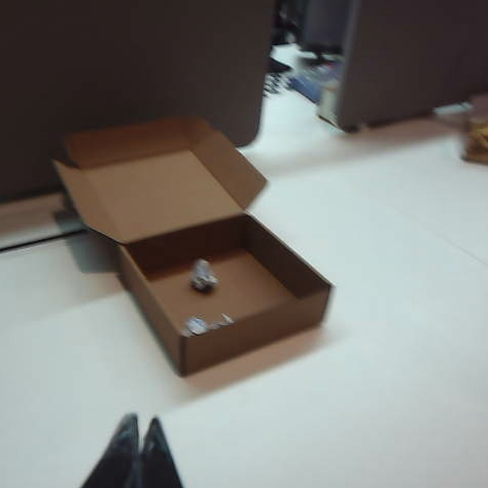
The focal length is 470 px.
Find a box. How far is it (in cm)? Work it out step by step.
Pixel: (163, 185)
Opposite edges: (121, 274), (264, 185)
Size in the image = √((264 - 121)² + (274 - 185)²) = 168 px
True size ≈ 25.3 cm
Distance from the camera = focal length × true size / size in the image = 470 × 25.3 / 168 = 70.8 cm
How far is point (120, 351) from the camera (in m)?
0.55
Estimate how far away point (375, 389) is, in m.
0.51
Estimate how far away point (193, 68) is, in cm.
82.4
